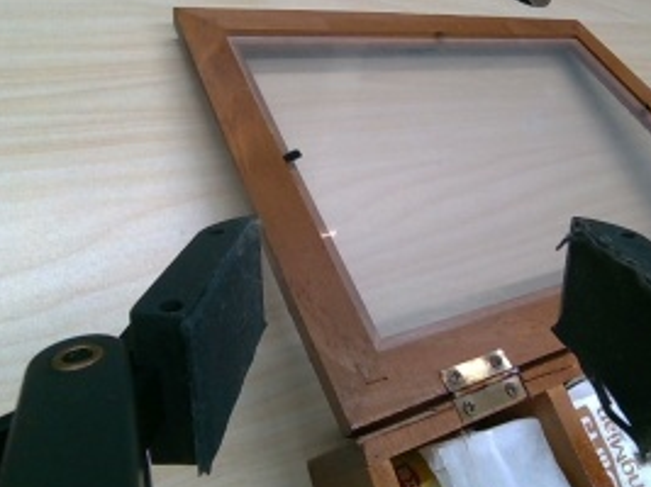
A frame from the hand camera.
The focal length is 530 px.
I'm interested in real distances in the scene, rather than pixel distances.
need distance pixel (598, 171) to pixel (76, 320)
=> 27.2 cm
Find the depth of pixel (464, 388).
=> 14.9 cm
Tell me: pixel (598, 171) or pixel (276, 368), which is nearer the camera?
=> Pixel (276, 368)
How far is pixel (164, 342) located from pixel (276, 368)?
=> 12.0 cm
